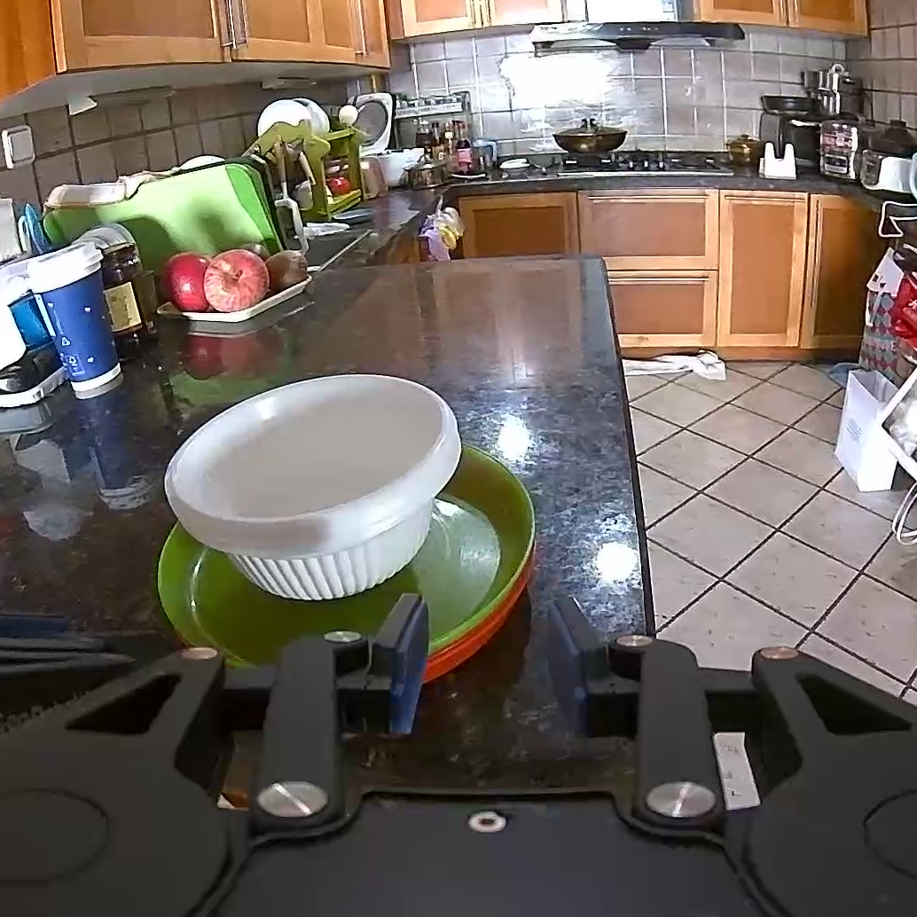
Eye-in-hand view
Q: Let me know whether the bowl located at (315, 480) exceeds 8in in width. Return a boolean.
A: false
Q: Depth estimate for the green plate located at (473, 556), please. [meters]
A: about 0.327m
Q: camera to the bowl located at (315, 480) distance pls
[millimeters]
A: about 330mm
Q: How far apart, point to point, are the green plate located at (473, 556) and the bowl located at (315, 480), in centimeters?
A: about 8.9cm
